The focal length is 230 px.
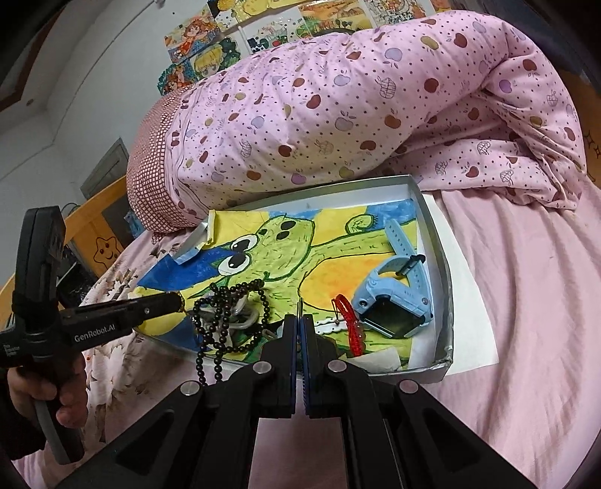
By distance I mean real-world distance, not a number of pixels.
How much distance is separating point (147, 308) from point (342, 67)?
303mm

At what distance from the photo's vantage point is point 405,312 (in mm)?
130

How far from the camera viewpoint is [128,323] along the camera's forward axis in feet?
0.391

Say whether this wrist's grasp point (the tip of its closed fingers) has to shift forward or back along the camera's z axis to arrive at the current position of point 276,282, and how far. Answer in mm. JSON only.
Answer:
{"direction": "forward", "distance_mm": 117}

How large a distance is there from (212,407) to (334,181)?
0.296 meters

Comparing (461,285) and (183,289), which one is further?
(183,289)

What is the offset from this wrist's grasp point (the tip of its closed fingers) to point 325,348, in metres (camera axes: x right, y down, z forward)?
(0.012, 0.001, -0.034)

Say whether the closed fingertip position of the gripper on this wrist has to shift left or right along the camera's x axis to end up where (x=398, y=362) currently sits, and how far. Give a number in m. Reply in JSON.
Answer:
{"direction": "right", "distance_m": 0.053}

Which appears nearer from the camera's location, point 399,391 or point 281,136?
point 399,391

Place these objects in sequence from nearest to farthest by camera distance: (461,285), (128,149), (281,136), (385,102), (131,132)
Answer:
(461,285), (385,102), (281,136), (131,132), (128,149)

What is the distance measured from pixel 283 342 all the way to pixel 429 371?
8.0 centimetres

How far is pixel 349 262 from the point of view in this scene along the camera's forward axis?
0.228 m

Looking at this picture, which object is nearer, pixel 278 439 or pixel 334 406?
pixel 334 406

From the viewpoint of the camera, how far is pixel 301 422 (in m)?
0.126

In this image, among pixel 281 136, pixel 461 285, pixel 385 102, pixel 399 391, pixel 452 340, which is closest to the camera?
pixel 399 391

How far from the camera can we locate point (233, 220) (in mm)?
373

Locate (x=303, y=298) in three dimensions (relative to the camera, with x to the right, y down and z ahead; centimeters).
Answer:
(0.7, 3.3, 21.6)

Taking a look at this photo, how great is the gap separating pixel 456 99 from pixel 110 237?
781mm

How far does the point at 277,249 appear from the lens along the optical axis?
292 millimetres

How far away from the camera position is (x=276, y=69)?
25.3 cm

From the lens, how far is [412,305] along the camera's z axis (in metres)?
0.124

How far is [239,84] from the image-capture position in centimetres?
29.2

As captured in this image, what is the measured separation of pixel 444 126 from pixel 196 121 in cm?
40.6

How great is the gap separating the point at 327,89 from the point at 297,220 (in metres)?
0.184

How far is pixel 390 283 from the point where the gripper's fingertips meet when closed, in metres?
0.060

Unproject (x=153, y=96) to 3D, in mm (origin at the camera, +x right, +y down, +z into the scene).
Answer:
(-778, -902, 830)

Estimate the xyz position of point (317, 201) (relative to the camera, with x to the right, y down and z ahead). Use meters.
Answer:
(0.031, -0.087, 0.321)
